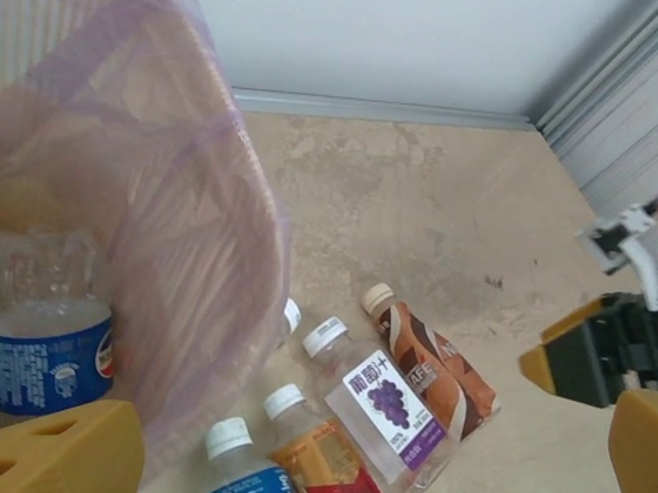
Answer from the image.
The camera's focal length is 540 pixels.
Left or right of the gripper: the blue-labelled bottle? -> From what I can see, left.
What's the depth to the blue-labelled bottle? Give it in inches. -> Depth: 10.3 inches.
